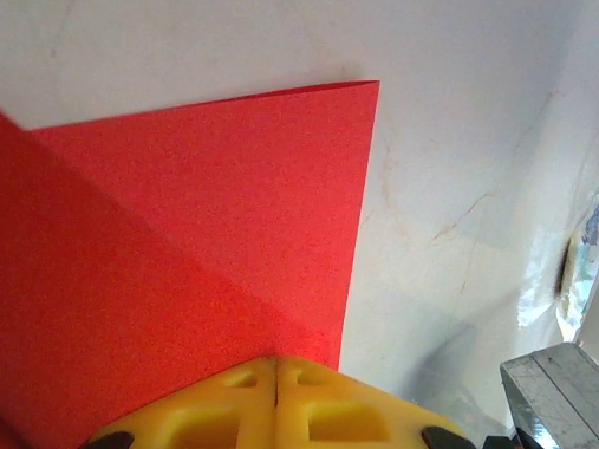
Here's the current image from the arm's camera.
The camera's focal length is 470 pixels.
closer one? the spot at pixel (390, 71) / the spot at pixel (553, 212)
The spot at pixel (390, 71) is in front.
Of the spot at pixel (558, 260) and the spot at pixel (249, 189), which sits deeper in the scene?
Looks like the spot at pixel (558, 260).
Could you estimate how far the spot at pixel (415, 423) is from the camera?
About 6.7 centimeters.
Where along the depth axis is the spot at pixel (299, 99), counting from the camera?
It's roughly 7.5 centimeters from the lens.
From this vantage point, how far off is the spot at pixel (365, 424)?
That's 7.4 centimeters.
